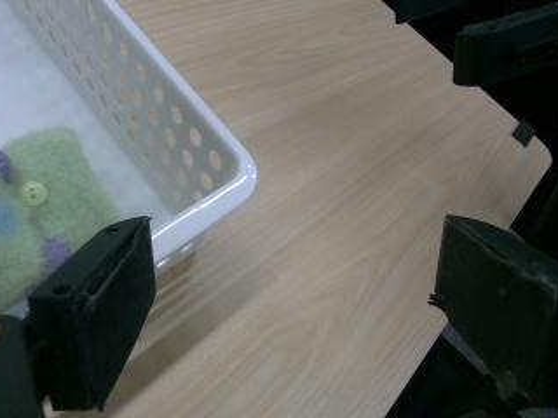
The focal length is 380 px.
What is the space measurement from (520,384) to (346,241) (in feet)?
0.65

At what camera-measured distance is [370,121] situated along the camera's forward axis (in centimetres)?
34.4

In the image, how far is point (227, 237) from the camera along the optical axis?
0.23m

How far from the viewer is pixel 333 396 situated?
20.5cm

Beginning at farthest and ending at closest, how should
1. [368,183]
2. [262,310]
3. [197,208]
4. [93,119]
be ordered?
[368,183]
[93,119]
[262,310]
[197,208]

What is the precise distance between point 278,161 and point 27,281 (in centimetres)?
17.7

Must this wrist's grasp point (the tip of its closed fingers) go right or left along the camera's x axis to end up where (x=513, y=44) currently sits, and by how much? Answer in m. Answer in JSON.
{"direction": "right", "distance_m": 0.087}

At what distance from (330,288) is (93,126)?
0.18 m

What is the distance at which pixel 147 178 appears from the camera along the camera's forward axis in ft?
0.74

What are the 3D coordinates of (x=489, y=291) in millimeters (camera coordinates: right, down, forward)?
(39, 16, 72)

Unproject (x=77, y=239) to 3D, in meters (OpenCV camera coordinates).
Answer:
(-0.092, 0.014, 0.169)

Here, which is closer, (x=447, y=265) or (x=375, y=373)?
(x=447, y=265)

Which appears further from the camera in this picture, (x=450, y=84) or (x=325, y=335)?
(x=450, y=84)

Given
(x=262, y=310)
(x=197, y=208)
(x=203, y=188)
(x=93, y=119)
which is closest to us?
(x=197, y=208)

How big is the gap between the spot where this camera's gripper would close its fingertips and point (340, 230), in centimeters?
15.6

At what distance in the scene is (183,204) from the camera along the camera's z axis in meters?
0.21

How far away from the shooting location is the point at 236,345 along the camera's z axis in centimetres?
19.9

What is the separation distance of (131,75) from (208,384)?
15.9 centimetres

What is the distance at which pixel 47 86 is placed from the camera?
9.38 inches

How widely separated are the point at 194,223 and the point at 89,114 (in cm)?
15.4

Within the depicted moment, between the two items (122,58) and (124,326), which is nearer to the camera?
(124,326)

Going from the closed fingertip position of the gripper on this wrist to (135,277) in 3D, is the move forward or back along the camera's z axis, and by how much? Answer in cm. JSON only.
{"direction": "back", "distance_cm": 3.2}

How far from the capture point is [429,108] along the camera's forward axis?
1.285 ft

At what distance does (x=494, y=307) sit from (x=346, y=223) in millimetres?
201

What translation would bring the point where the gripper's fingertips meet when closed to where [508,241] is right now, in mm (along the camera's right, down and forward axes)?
(38, -1, -40)

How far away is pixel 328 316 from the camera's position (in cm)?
22.8

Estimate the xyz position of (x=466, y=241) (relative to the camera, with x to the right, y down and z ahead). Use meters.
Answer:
(0.038, 0.007, 0.078)
